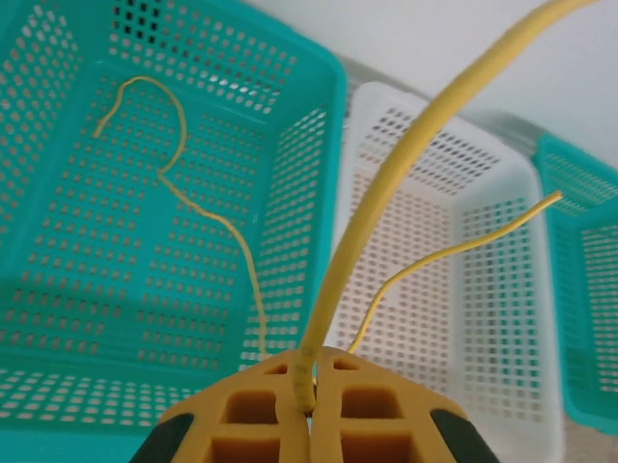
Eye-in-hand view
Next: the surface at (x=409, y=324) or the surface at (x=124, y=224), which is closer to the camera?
The surface at (x=124, y=224)
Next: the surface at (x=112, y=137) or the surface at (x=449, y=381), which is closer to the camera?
The surface at (x=112, y=137)
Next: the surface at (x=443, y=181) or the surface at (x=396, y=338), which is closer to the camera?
The surface at (x=396, y=338)
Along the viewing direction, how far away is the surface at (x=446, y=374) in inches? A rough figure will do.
17 inches
